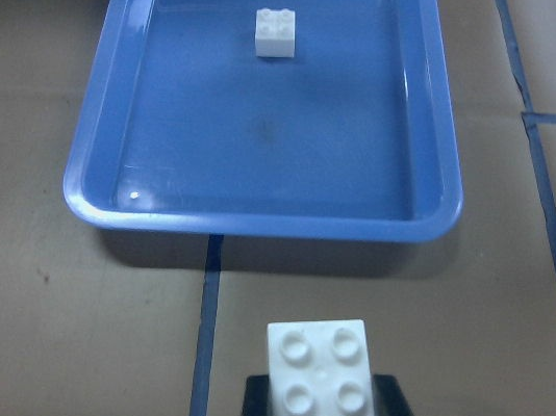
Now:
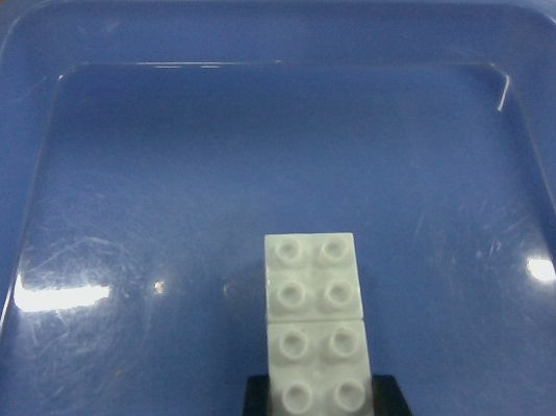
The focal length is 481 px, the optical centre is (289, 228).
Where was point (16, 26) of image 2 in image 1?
out of view
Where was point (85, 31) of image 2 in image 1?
out of view
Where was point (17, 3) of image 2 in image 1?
out of view
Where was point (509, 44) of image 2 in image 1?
out of view
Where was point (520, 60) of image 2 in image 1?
out of view
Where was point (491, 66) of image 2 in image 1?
out of view
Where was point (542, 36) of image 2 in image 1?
out of view
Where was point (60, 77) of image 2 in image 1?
out of view
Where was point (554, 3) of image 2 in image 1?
out of view
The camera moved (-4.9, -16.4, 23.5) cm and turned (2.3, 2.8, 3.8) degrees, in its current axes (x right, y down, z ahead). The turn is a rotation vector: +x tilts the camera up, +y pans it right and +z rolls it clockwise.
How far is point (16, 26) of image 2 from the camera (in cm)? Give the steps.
Match in image 1: out of view, so can't triangulate
Estimated depth ≈ 20.2 cm
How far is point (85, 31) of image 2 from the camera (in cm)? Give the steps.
Match in image 1: out of view, so can't triangulate
Estimated depth ≈ 21.8 cm
